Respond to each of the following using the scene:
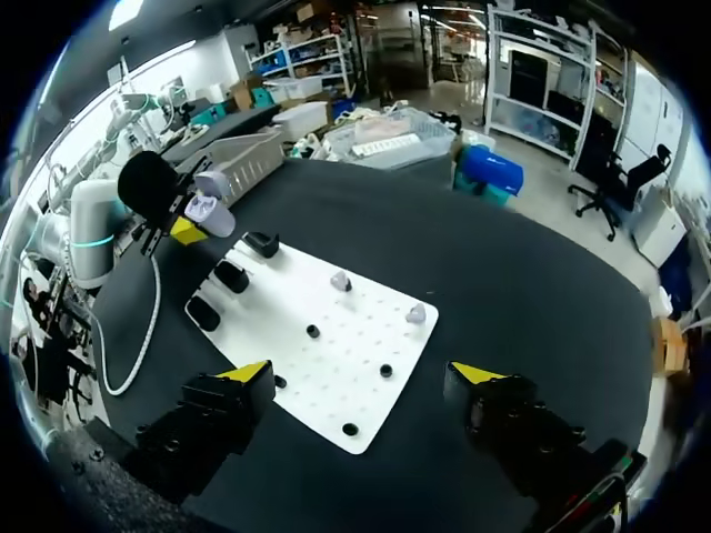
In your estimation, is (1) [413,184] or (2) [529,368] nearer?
(2) [529,368]

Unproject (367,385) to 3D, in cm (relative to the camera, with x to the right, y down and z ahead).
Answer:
(0.6, 9.5, 19.1)

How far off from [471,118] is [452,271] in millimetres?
3516

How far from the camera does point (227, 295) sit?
26.8 centimetres

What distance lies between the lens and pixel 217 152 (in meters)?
0.564

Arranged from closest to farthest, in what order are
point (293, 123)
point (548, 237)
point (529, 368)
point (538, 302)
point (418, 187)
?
point (529, 368) → point (538, 302) → point (548, 237) → point (418, 187) → point (293, 123)

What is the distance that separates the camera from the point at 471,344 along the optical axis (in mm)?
206

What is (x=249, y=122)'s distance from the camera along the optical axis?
1058 millimetres

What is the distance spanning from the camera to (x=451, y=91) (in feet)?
11.391

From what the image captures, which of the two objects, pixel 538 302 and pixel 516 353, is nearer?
pixel 516 353

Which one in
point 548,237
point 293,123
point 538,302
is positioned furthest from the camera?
point 293,123

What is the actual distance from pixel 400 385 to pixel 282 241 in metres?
0.247

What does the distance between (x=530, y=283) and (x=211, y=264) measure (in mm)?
452

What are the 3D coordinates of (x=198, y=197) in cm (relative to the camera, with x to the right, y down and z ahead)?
(-13.3, -6.7, 15.0)

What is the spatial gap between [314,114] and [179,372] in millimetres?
1833

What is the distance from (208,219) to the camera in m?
0.143

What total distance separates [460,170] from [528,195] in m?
0.911

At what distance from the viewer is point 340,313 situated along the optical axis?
23.5cm

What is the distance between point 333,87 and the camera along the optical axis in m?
2.555

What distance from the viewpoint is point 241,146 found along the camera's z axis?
1.656 feet

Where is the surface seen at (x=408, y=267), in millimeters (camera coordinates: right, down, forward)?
(55, -14, 267)

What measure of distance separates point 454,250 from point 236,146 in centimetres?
62.5

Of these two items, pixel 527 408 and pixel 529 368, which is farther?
pixel 529 368
